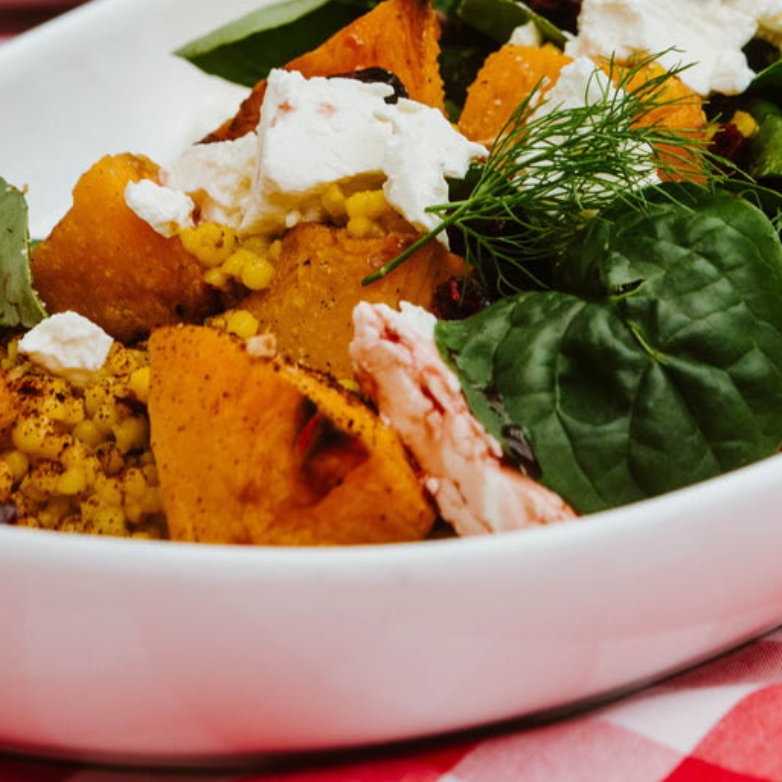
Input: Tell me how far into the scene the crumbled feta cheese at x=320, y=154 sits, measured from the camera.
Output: About 14.7 inches from the camera.
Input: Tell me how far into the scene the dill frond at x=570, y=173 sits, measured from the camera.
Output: About 14.7 inches from the camera.
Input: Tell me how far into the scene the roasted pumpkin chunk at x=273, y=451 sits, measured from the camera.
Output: About 13.4 inches from the camera.
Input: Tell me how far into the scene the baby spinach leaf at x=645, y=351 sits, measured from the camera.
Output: About 14.1 inches from the camera.
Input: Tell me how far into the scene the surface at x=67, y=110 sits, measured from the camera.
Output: About 17.5 inches from the camera.
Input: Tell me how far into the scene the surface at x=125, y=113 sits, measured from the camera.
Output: About 17.7 inches from the camera.
